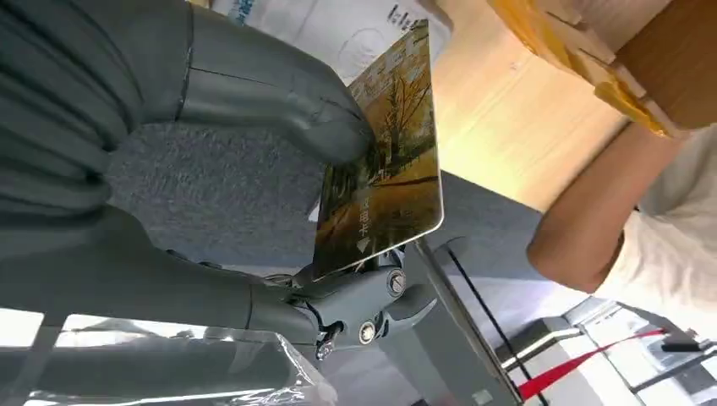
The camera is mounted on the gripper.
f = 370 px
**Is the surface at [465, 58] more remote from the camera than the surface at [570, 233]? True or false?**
False.

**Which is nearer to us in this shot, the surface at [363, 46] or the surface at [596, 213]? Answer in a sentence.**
Of the surface at [363, 46] and the surface at [596, 213], the camera is closer to the surface at [363, 46].

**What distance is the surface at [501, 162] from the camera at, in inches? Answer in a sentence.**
The range from the camera to the surface at [501, 162] is 14.5 inches.

